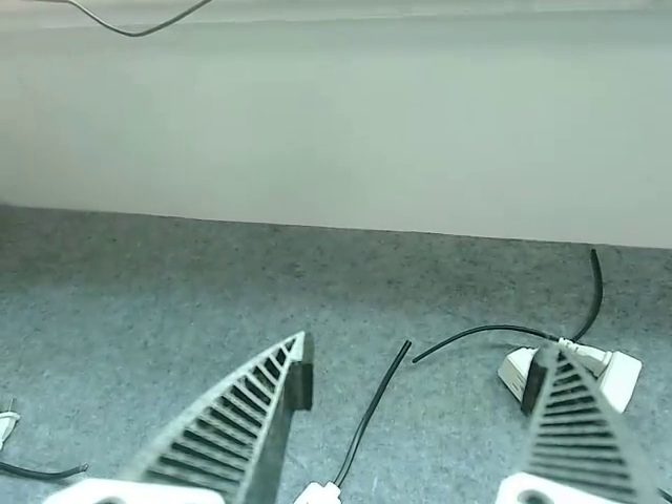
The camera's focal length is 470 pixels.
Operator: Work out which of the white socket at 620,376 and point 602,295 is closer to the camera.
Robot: the white socket at 620,376
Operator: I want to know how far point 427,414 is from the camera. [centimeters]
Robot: 38.1 cm
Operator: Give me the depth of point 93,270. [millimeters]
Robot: 524 mm
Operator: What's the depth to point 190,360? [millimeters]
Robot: 434 mm
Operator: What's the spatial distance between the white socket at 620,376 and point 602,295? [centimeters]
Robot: 10.2 cm
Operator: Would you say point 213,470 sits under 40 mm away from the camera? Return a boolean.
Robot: false
